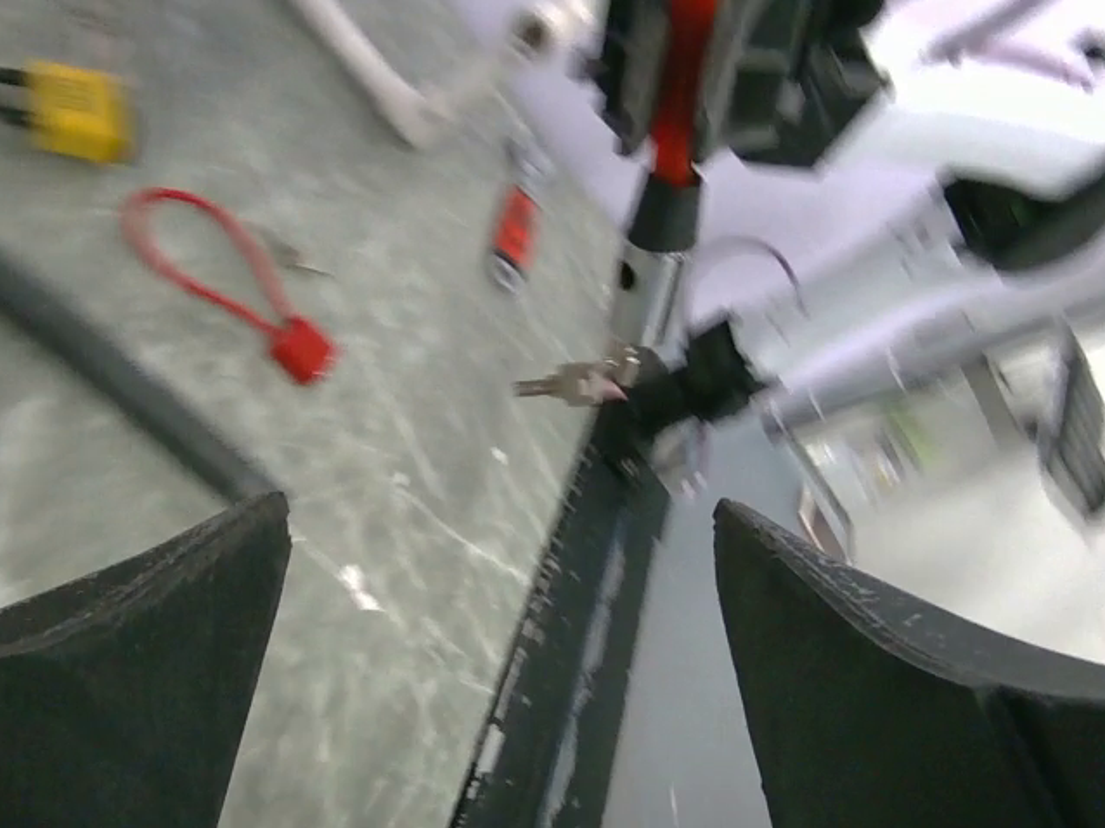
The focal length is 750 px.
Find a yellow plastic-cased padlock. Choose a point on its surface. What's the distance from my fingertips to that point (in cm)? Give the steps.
Where the fingertips would meet: at (500, 508), depth ≈ 14.9 cm
Yellow plastic-cased padlock: at (82, 129), depth ≈ 37.5 cm
Ahead = object depth - fingertip depth = 37.5 - 14.9 = 22.6 cm
Right of the fingertips ≈ -22.2 cm
Down from the fingertips ≈ -16.5 cm
Distance = √(ahead² + right² + down²) = √(22.6² + (-22.2)² + (-16.5)²) = 35.7 cm
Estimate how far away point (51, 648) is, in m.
0.075
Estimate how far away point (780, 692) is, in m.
0.107
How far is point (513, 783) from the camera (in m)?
0.467
